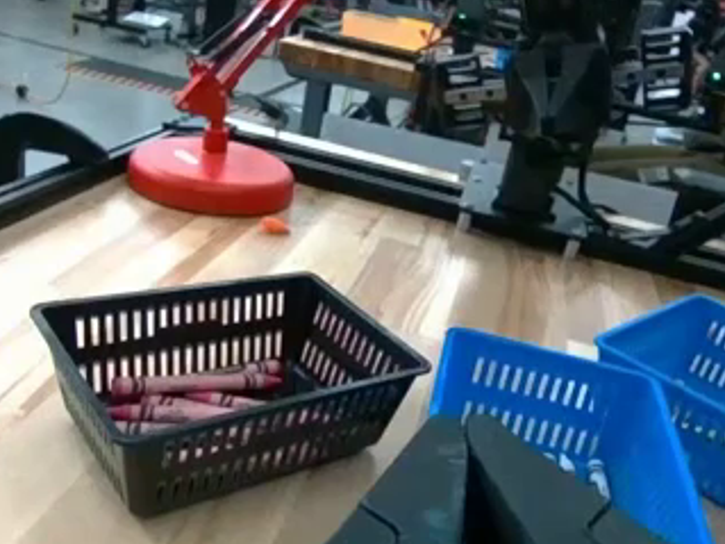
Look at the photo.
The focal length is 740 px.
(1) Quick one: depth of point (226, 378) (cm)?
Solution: 39.7 centimetres
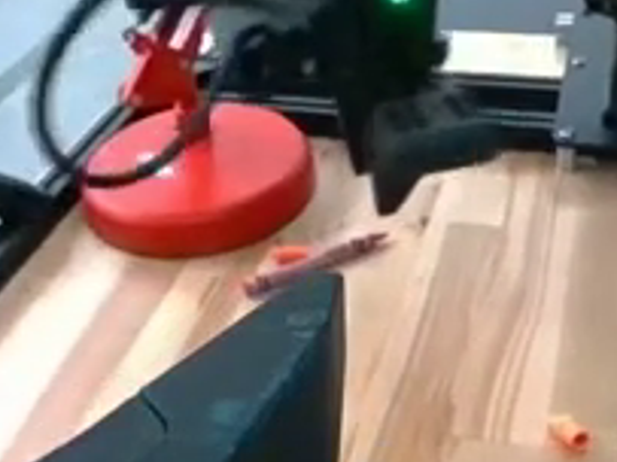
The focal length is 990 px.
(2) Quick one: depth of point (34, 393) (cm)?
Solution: 53.0 centimetres
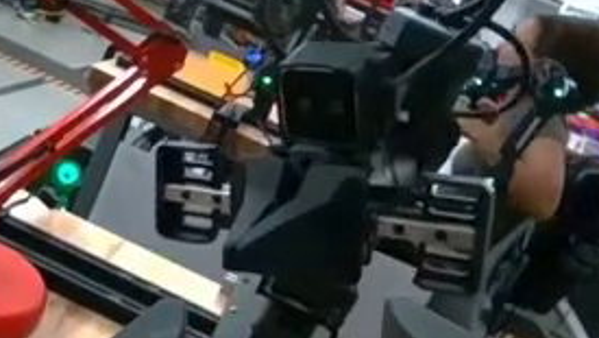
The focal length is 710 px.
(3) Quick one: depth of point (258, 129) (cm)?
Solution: 183.0 centimetres
